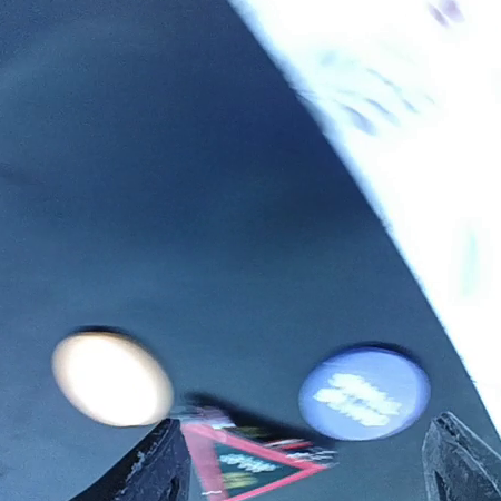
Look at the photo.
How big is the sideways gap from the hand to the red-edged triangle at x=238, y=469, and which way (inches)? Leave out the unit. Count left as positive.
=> 1.1
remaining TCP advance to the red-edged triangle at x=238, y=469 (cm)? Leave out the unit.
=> 2.8
